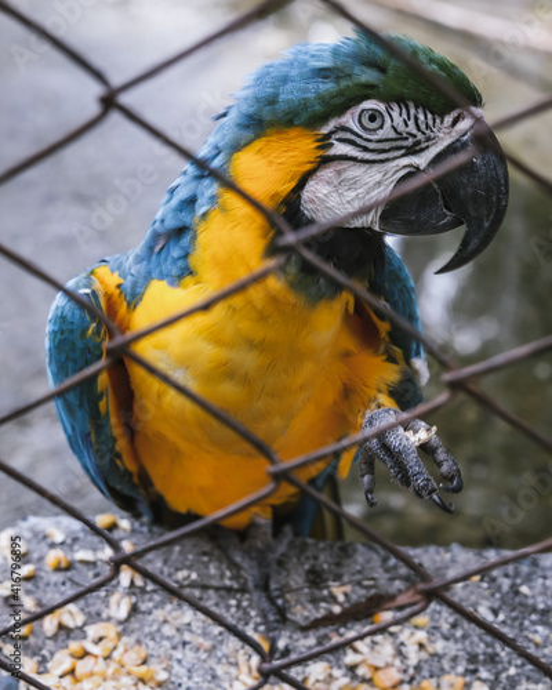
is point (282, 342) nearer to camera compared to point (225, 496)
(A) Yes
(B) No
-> (A) Yes
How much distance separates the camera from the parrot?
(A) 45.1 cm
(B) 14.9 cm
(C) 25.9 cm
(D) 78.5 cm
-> (D) 78.5 cm
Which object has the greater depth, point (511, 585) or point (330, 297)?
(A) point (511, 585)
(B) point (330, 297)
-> (A) point (511, 585)
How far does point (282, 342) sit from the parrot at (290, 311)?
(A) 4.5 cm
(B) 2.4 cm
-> (B) 2.4 cm
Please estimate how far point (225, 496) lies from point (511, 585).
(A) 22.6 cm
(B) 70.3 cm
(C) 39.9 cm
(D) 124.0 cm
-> (A) 22.6 cm
